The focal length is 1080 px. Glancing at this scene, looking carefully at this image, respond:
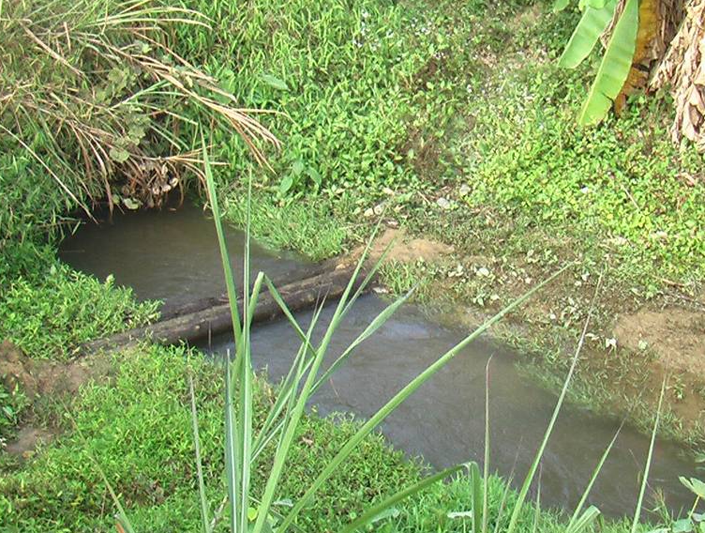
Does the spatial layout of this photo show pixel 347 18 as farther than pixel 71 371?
Yes

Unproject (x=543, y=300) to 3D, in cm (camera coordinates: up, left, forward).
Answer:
(-21, -115, 657)

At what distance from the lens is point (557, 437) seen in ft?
17.9

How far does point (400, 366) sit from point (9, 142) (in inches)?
104

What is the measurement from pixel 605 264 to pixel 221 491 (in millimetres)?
3385

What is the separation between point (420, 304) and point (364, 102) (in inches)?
72.6

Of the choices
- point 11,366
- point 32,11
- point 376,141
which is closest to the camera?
point 11,366

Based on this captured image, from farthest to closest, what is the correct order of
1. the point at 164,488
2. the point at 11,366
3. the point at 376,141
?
the point at 376,141
the point at 11,366
the point at 164,488

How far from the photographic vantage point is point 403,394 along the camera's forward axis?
1.96 meters

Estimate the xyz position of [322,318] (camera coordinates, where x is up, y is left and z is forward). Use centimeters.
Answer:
(-32, 18, 657)

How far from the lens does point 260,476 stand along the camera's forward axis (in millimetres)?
4388

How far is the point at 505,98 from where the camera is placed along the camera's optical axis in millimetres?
7952

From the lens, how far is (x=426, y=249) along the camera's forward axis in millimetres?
7006

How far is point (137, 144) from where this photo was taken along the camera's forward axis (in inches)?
273

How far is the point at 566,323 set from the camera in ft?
20.8

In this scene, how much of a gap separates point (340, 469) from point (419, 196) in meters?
3.10

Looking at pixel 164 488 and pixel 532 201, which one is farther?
pixel 532 201

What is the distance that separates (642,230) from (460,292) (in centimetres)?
125

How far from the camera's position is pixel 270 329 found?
6419 mm

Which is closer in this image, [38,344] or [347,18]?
[38,344]

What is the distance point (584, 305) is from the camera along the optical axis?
6.42 metres

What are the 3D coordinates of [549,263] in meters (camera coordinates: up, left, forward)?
(0.02, -1.23, 6.81)

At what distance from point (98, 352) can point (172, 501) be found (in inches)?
59.6
